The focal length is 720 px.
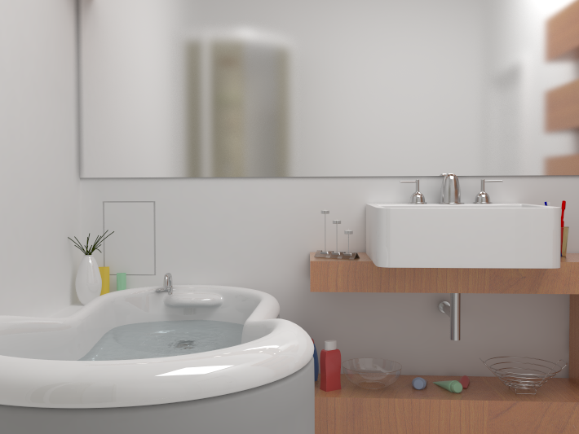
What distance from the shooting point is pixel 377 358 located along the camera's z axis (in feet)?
10.3

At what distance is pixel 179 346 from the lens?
2.58m

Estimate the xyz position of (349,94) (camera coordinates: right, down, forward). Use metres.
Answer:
(0.26, -0.53, 3.17)

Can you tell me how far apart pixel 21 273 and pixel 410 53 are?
184cm

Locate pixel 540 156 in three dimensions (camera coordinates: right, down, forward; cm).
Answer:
(107, -26, 316)

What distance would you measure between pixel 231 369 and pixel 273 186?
175 cm

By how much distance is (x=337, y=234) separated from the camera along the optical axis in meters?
3.20

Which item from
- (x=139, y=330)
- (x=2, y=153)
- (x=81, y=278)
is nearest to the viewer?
(x=2, y=153)

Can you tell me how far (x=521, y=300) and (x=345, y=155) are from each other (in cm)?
99

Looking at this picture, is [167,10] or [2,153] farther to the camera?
[167,10]

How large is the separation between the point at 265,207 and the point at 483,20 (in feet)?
4.04

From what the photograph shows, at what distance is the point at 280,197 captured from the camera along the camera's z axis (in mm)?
3202

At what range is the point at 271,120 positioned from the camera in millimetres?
3177

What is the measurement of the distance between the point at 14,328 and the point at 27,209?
65 cm

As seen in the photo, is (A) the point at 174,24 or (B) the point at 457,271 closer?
(B) the point at 457,271

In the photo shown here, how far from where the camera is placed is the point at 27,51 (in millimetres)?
2591

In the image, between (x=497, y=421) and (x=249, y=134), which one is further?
(x=249, y=134)

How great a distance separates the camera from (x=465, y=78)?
3150 millimetres

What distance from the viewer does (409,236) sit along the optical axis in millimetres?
2650

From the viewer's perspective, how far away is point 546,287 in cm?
284

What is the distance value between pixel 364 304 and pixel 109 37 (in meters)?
1.65

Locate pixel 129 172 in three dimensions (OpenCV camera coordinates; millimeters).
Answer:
(-719, -201, 3203)

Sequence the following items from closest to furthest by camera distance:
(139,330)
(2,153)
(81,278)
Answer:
(2,153) → (139,330) → (81,278)
